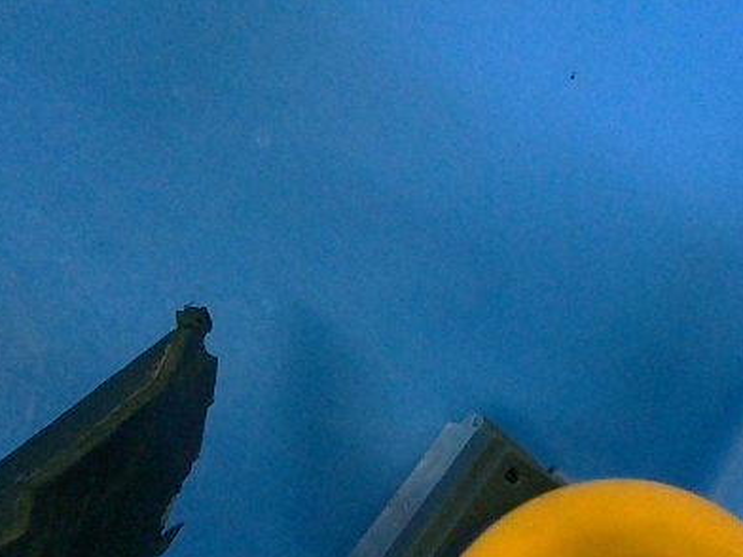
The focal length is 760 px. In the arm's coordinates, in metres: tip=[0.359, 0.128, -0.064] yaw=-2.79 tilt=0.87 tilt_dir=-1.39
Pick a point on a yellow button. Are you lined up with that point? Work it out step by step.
Yellow button: pixel (622, 552)
Spot straight below the gripper: (467, 378)
Error right in the picture ≈ 0.001 m
Error up in the picture ≈ -0.020 m
Picture right, in the arm's axes = (cos(yaw), sin(yaw)) = (cos(-2.79), sin(-2.79)) = (-0.939, -0.344)
Picture up, in the arm's axes = (-sin(yaw), cos(yaw)) = (0.344, -0.939)
Move = error right * picture right + error up * picture up = 0.001 * (-0.939, -0.344) + (-0.020) * (0.344, -0.939) = (-0.008, 0.018) m
New position = tip + move = (0.359, 0.128) + (-0.008, 0.018) = (0.351, 0.146) m
Distance to move = sqrt((-0.008)^2 + 0.018^2) = 0.01970 m
Lined up (within 0.02 m)? 0.01970 < 0.02, so yes
